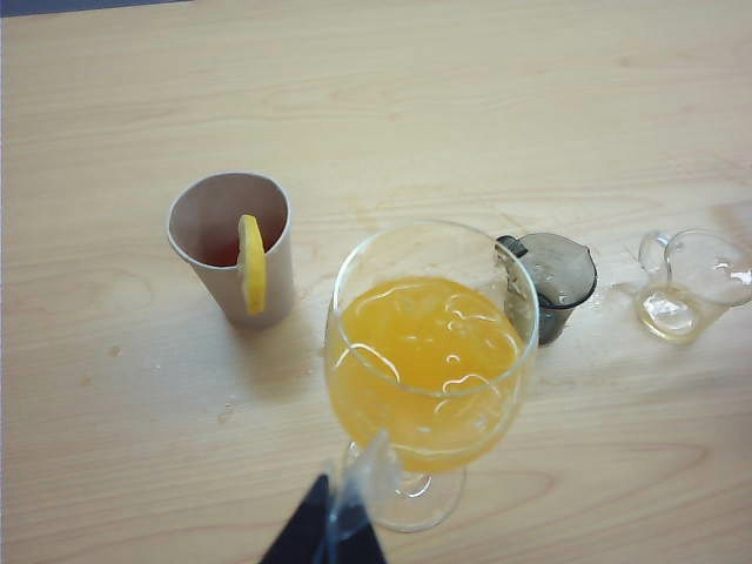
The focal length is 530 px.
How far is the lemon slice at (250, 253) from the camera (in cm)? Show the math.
Physical size: about 5.3 cm
Opposite edges: (248, 215), (255, 313)
Size in the image = sqrt((255 - 248)^2 + (313 - 215)^2) = 98 px
Distance = focal length * physical size / size in the image = 530 * 5.3 / 98 = 28.7 cm
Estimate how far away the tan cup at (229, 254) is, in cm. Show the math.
Physical size: about 10.1 cm
Opposite edges: (227, 172), (232, 321)
Size in the image = sqrt((232 - 227)^2 + (321 - 172)^2) = 149 px
Distance = focal length * physical size / size in the image = 530 * 10.1 / 149 = 35.9 cm
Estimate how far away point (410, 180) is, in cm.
46.2
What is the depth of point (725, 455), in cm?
33.9
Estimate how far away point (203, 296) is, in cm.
39.4
